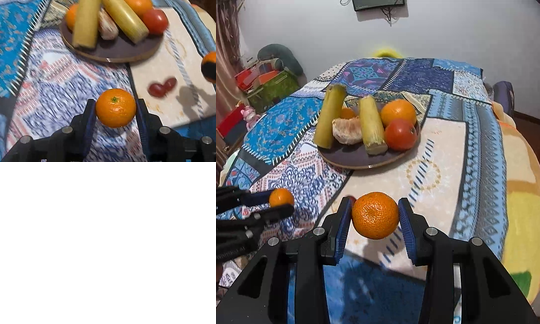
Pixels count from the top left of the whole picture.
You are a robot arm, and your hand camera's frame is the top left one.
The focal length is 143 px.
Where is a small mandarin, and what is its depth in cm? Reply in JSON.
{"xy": [115, 107], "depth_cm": 10.5}
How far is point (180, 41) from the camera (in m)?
0.280
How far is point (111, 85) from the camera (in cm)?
19.5
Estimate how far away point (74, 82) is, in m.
0.191
